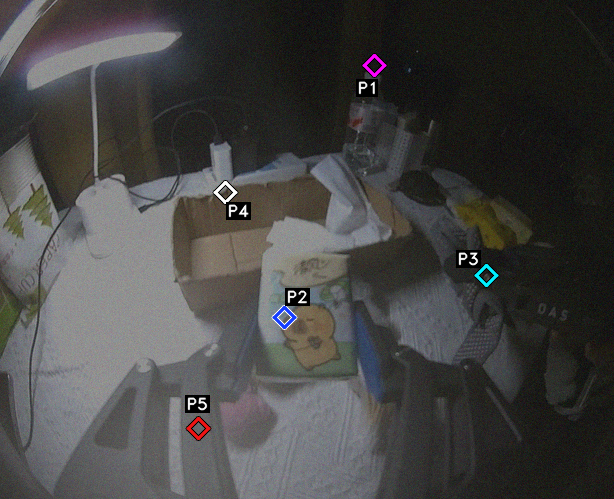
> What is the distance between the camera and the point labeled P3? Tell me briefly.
Looks like 12.4 cm.
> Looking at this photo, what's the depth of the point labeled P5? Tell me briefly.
About 4.3 cm from the camera.
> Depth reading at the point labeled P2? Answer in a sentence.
Its depth is about 10.1 cm.
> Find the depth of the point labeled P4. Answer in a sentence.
It's about 27.2 cm away.
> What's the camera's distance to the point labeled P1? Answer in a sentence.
It's 77.9 cm away.
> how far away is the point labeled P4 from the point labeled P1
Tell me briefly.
roughly 98.7 cm
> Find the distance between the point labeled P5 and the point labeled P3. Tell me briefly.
roughly 17.3 cm
